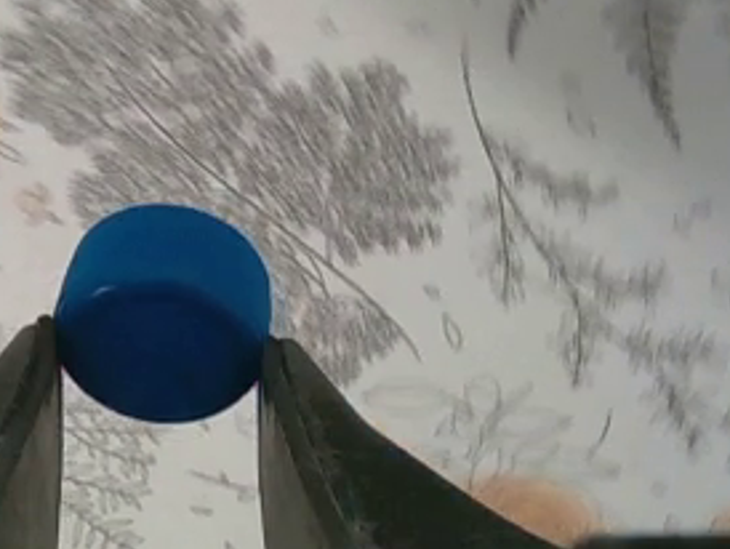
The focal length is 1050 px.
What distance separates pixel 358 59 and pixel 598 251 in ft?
0.241

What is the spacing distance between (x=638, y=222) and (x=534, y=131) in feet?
0.106

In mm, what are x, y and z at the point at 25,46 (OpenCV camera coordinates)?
(-87, -59, 258)

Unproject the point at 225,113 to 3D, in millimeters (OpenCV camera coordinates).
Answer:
(-35, -40, 260)

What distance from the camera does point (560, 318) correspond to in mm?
268

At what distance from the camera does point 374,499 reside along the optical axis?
89 millimetres

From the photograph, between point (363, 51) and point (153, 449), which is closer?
point (363, 51)

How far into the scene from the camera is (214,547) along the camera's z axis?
287mm

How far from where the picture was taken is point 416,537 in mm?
81

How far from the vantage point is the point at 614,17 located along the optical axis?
252 mm

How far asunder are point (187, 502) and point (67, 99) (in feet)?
0.370

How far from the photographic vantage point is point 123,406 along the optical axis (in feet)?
0.466

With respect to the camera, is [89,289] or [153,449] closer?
[89,289]

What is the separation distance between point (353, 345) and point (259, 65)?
0.075 meters

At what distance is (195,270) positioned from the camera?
0.137 m

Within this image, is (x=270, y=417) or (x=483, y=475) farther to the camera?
(x=483, y=475)

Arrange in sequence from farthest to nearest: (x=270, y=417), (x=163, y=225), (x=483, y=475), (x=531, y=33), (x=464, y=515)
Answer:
(x=483, y=475) → (x=531, y=33) → (x=163, y=225) → (x=270, y=417) → (x=464, y=515)

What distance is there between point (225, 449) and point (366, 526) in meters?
0.203

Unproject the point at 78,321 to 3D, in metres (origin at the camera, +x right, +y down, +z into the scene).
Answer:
(-0.038, 0.006, 0.135)

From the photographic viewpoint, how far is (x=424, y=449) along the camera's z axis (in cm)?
27.7

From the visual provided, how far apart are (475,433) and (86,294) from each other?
15.9 cm

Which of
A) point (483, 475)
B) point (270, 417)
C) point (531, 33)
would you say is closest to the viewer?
point (270, 417)

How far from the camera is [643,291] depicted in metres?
0.266
